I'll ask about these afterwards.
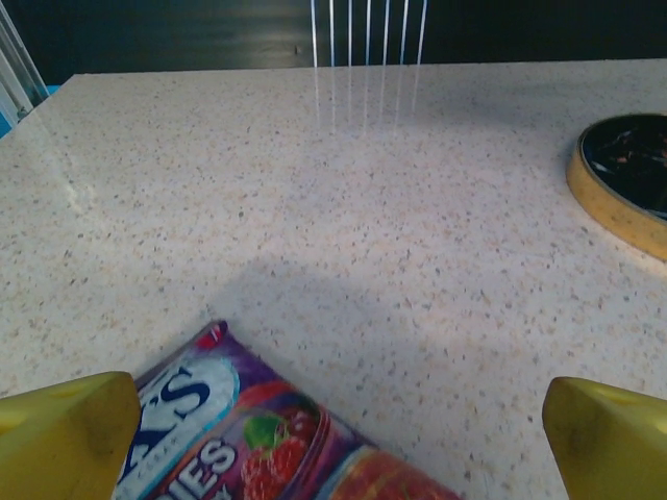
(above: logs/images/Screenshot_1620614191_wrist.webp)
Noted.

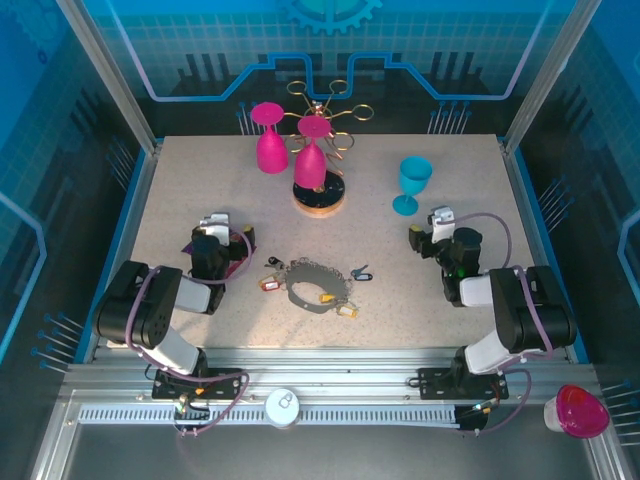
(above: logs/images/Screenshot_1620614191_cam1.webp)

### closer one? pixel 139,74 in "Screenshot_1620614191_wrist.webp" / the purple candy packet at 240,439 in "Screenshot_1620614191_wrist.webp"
the purple candy packet at 240,439 in "Screenshot_1620614191_wrist.webp"

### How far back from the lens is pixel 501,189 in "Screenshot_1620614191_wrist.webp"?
roughly 0.274 meters

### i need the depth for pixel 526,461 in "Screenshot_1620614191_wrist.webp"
roughly 0.152 meters

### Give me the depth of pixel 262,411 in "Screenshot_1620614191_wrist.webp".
roughly 0.139 meters

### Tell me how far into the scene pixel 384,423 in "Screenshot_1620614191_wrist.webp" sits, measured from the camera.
roughly 0.164 meters

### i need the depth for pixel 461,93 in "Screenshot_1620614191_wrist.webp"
roughly 0.381 meters

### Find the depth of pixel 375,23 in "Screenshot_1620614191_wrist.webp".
roughly 0.409 meters

